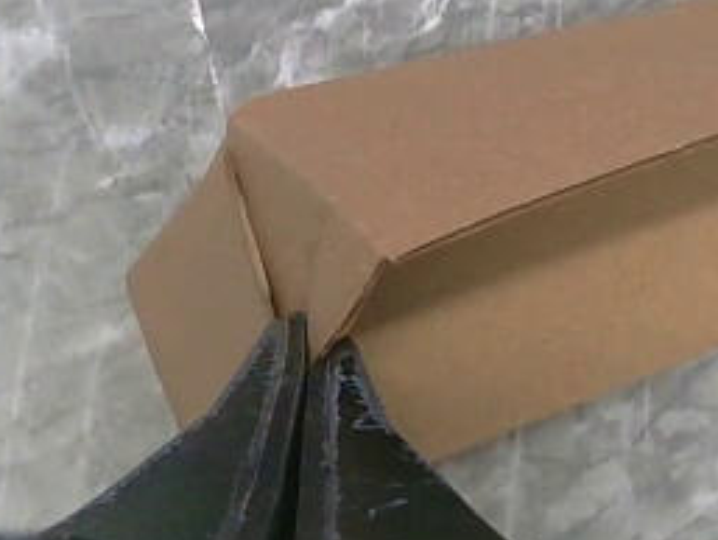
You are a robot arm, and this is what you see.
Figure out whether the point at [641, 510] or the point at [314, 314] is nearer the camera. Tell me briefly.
The point at [314, 314] sits closer.
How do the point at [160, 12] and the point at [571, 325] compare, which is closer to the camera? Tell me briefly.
Looks like the point at [571, 325].
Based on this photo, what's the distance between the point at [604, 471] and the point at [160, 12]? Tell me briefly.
Just about 15.3 centimeters.
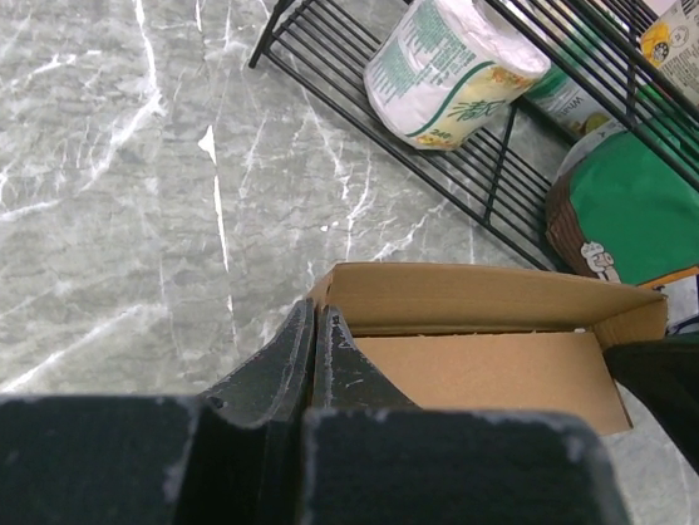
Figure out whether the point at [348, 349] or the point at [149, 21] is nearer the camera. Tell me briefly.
The point at [348, 349] sits closer.
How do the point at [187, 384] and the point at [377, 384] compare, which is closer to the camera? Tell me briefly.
Looks like the point at [377, 384].
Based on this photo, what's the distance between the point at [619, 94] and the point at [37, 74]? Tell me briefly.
Just about 33.6 centimeters.
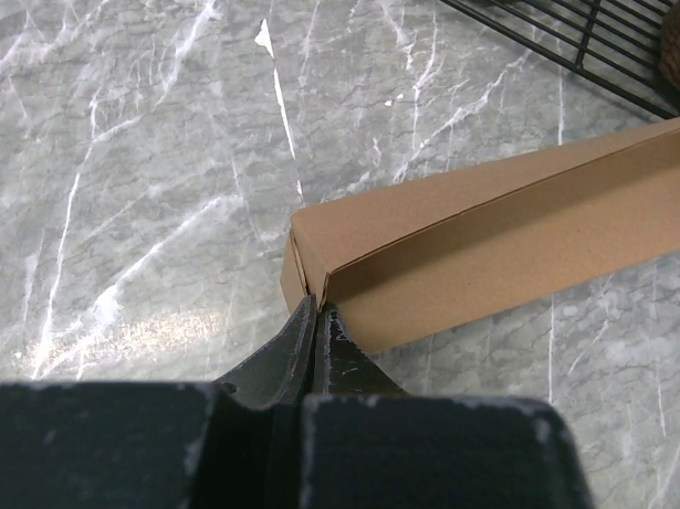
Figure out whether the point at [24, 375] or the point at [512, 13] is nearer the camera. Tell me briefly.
The point at [24, 375] sits closer.
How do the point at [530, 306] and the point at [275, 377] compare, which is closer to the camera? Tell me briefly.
Looks like the point at [275, 377].
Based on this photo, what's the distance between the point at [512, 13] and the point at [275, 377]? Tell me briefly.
Just about 32.6 centimeters.
